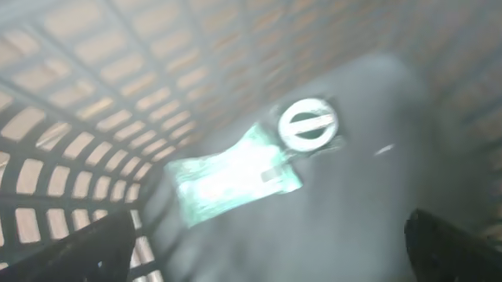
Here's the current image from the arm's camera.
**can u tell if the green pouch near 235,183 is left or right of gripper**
left

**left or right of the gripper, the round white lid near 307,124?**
right

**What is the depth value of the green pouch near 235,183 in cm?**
28.9 centimetres

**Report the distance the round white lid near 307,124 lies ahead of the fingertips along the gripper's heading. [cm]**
20.6 centimetres

